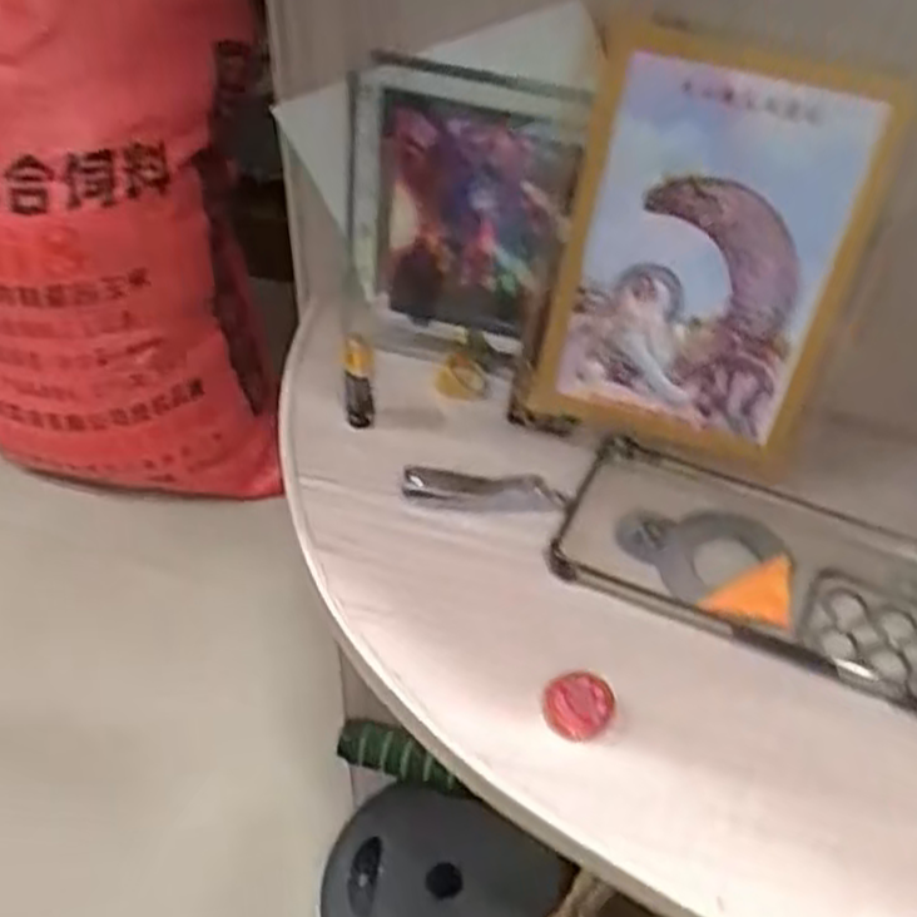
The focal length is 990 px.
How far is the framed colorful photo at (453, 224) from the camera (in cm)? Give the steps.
Edges: (444, 64), (444, 352)
Physical size ≈ 13.2 cm
Size in the image = 352 - 64 = 288 px
Distance = focal length · physical size / size in the image = 990 · 13.2 / 288 = 45.4 cm
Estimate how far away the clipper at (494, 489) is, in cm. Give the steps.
Edges: (400, 484), (567, 497)
Physical size ≈ 7.5 cm
Size in the image = √((567 - 400)² + (497 - 484)²) = 168 px
Distance = focal length · physical size / size in the image = 990 · 7.5 / 168 = 44.2 cm
